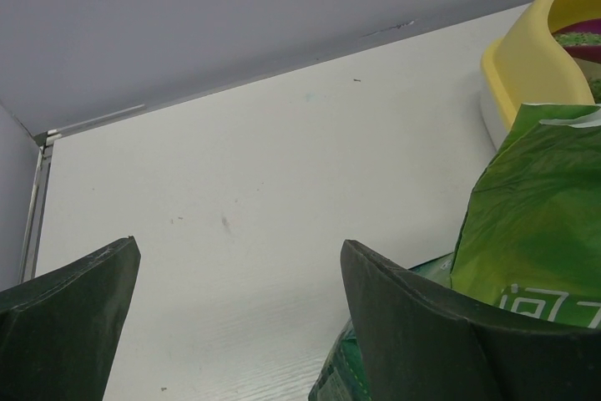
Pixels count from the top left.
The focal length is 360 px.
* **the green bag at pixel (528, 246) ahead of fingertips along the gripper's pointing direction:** 1.7 cm.
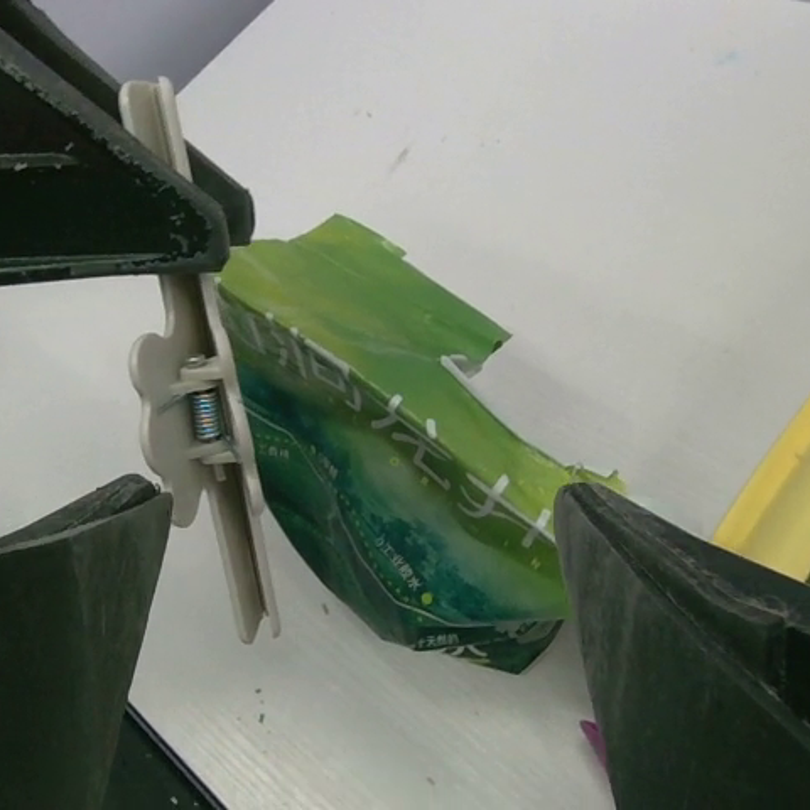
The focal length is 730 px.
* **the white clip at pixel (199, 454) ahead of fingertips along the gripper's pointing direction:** 1.7 cm.
